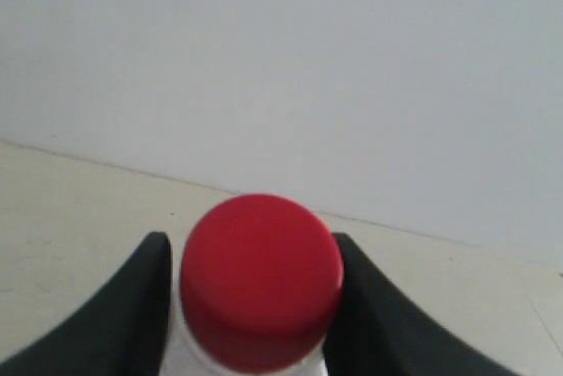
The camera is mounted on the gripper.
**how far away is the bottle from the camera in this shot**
Somewhere near 8.8cm.

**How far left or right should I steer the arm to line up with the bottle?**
It's 0.1cm to the right.

